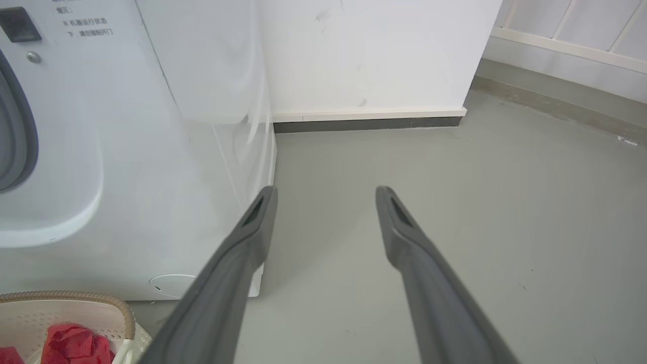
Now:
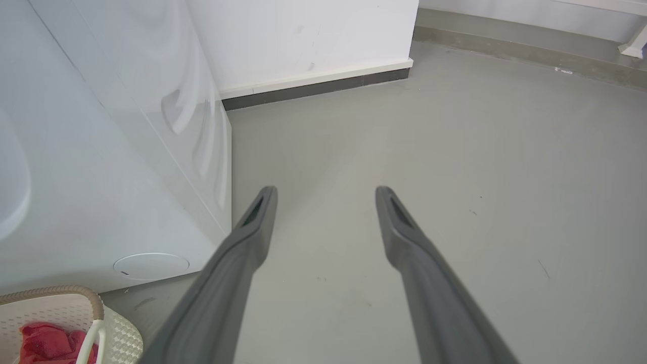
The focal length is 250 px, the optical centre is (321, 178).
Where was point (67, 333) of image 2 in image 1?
[92, 337]
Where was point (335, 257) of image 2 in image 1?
[367, 309]
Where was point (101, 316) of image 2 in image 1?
[132, 336]
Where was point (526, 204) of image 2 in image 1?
[583, 286]
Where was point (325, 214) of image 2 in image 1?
[361, 258]
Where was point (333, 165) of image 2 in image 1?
[374, 206]
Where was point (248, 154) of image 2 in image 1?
[289, 180]
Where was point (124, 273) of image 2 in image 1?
[157, 288]
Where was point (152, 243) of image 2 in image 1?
[193, 266]
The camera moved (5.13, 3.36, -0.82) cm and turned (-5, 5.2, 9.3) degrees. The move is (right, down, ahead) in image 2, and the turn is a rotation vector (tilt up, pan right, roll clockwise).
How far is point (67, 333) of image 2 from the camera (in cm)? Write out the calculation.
Match in image 1: (92, 337)
Lens distortion: too large to triangulate
Estimated depth ≈ 41.3 cm
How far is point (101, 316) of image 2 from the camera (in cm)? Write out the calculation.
Match in image 1: (132, 336)
Lens distortion: too large to triangulate
Estimated depth ≈ 31.6 cm
